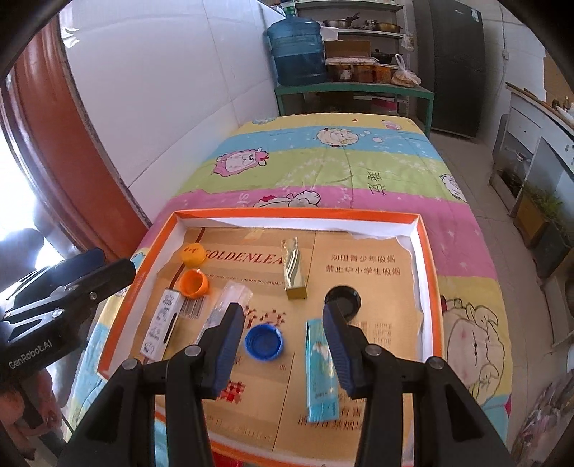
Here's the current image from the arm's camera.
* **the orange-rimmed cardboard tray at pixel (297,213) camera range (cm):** 23.1
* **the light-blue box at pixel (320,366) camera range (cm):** 14.5
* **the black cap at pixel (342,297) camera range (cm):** 17.4
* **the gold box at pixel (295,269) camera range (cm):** 19.3
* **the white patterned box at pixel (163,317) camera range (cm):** 19.0
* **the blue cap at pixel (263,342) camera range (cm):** 16.8
